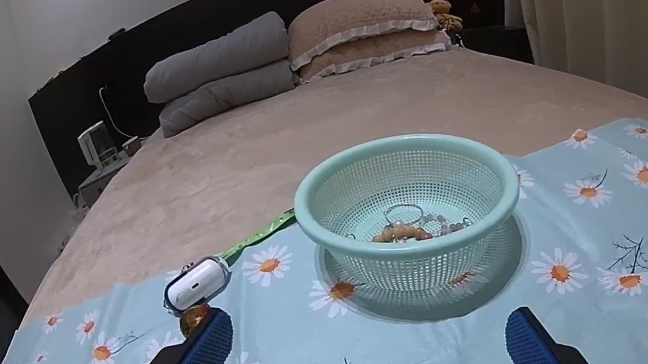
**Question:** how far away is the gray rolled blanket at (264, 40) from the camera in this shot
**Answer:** 1194 mm

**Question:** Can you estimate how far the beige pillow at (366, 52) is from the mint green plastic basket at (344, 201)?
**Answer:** 1167 mm

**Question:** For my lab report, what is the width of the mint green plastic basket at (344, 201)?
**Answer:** 181 mm

